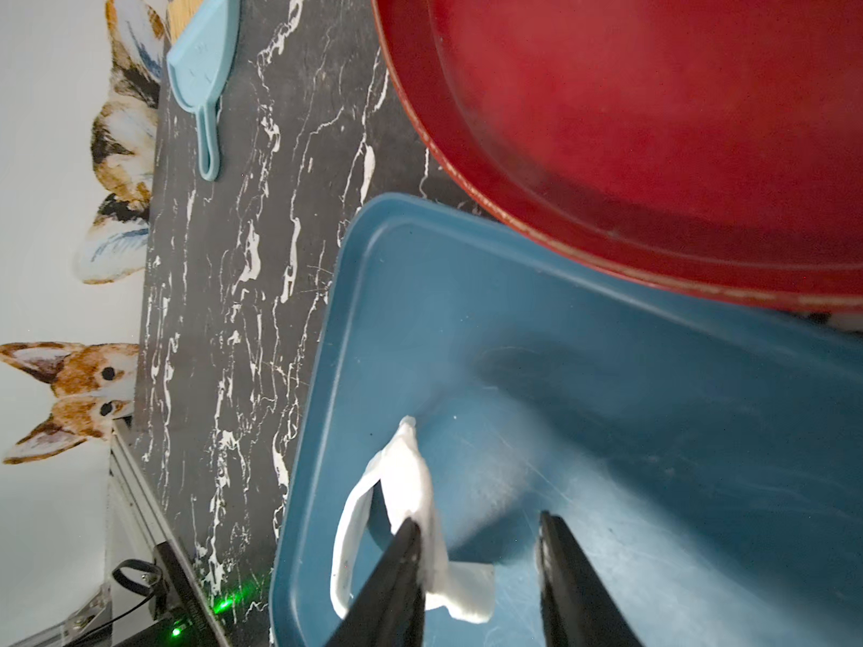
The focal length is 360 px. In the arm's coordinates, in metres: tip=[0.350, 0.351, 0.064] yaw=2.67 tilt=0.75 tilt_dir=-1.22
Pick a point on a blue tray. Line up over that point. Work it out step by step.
Blue tray: pixel (774, 473)
Going straight down, the gripper lands at: (554, 480)
Gap right in the image ≈ 0.063 m
Gap up in the image ≈ 0.015 m
Image right, in the arm's axes = (cos(yaw), sin(yaw)) = (cos(2.67), sin(2.67)) = (-0.891, 0.454)
Image up, in the arm's axes = (-sin(yaw), cos(yaw)) = (-0.454, -0.891)
Move = gap right × image right + gap up × image up = 0.063 × (-0.891, 0.454) + 0.015 × (-0.454, -0.891) = (-0.063, 0.015) m
New position = tip + move = (0.350, 0.351) + (-0.063, 0.015) = (0.287, 0.366) m
Distance to move = √((-0.063)² + 0.015²) = 0.065 m
Already lined up (within 0.02 m)? 0.065 ≥ 0.02, so no
